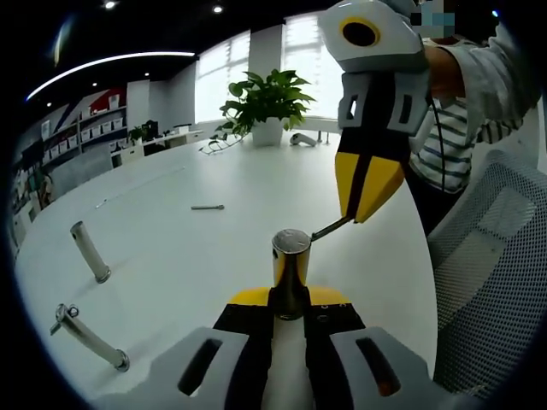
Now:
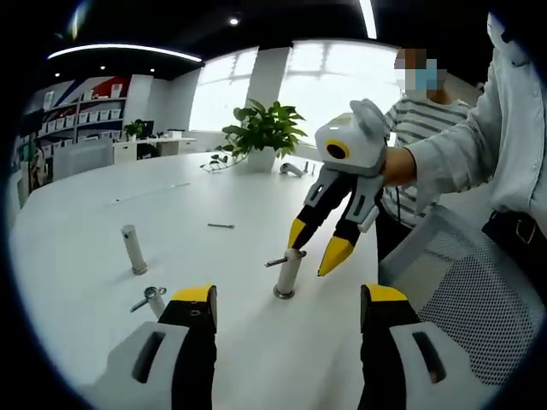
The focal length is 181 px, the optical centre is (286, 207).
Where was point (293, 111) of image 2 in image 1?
[294, 75]
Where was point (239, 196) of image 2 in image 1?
[240, 172]
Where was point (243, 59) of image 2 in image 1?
[237, 44]
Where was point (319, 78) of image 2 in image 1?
[319, 49]
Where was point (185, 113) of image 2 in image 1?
[188, 108]
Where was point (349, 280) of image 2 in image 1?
[395, 269]
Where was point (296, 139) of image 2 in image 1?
[303, 107]
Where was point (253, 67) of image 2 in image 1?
[248, 50]
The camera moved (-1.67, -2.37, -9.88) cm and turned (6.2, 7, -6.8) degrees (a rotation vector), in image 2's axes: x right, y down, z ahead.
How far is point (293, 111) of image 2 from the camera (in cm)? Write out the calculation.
Same point in image 1: (294, 75)
Lens distortion: too large to triangulate
Depth ≈ 76.6 cm
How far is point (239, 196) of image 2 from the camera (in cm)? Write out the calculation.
Same point in image 1: (240, 172)
Lens distortion: small
Corrected for the turn = (240, 172) rotated by (-6.2, -7, 6.8) degrees = (220, 184)
Shift in x = 220 - 239 = -19 px
Pixels from centre = 220 - 286 = -66 px
Depth = (focal length · move right - pixels from centre · move ahead) / shift = (181 · (-1.67) - (-66) · (-9.88)) / (-19) = (-302.27 - 652.08) / (-19) = -954.35 / (-19) = 50.2 cm
